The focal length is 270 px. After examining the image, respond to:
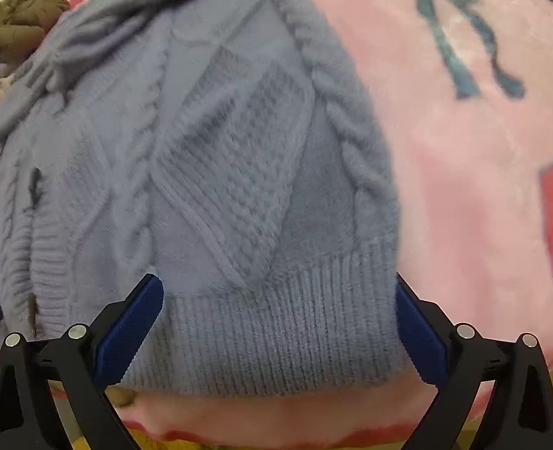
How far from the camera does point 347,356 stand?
98mm

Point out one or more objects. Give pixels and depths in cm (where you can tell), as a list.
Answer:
- cardigan [207,170]: 13.1 cm
- brown jacket [10,35]
- pink blanket [491,144]: 11.1 cm

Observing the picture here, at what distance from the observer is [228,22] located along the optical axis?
16.7 cm

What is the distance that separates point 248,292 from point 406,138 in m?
0.11

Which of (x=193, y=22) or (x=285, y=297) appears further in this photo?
(x=193, y=22)

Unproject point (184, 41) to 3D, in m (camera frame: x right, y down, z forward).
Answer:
(-0.077, -0.152, 0.178)

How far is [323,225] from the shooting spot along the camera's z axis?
112 mm

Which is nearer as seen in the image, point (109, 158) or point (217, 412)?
point (217, 412)

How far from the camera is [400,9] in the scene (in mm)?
149

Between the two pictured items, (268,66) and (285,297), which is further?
(268,66)

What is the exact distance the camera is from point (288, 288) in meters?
0.11

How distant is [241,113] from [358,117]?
60 millimetres

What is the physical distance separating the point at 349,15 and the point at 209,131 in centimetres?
14.5

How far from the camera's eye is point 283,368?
0.10 meters

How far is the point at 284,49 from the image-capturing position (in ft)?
0.45

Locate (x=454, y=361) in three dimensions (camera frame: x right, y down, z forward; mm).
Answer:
(52, 41, 58)

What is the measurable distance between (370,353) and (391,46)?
7.15 inches

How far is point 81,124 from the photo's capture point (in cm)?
16.8
